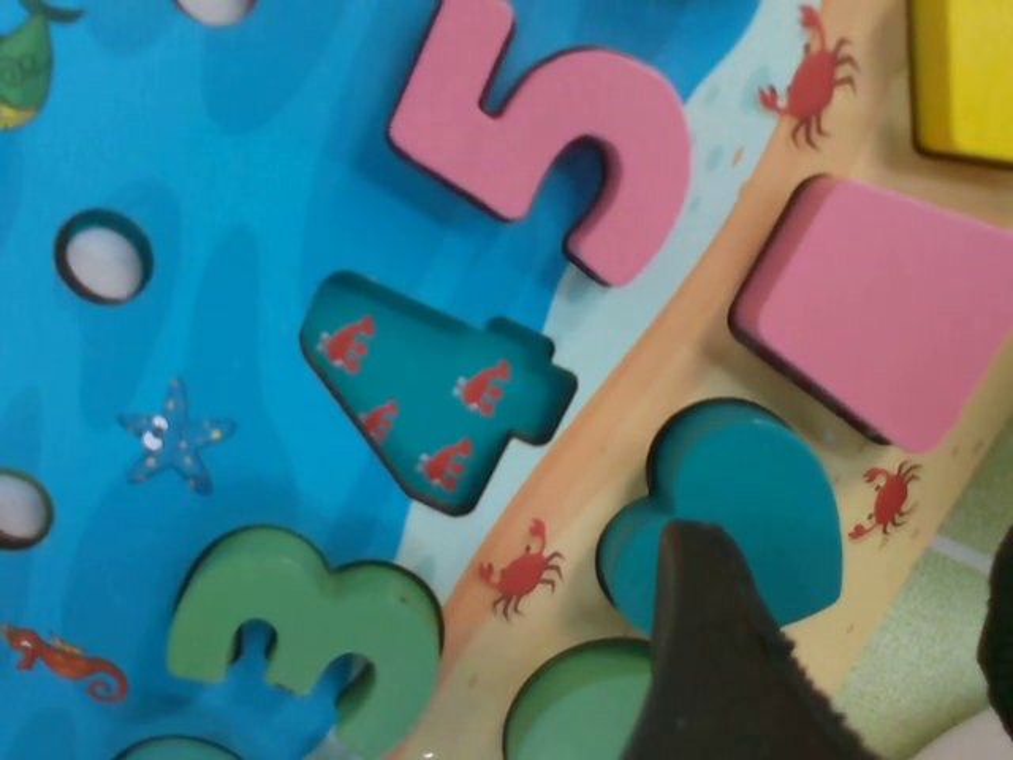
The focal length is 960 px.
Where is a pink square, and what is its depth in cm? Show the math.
Position in the image: (879, 311)
Edge pixels: (824, 401), (934, 206)
Apparent size = √((934 − 824)² + (401 − 206)²) = 224 px
Physical size ≈ 2.9 cm
Depth = focal length × physical size / apparent size = 960 × 2.9 / 224 = 12.4 cm
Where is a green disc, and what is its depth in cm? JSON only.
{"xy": [576, 713], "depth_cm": 14.3}
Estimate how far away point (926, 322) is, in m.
0.131
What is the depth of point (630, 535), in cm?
13.6
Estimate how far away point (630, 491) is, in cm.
14.0
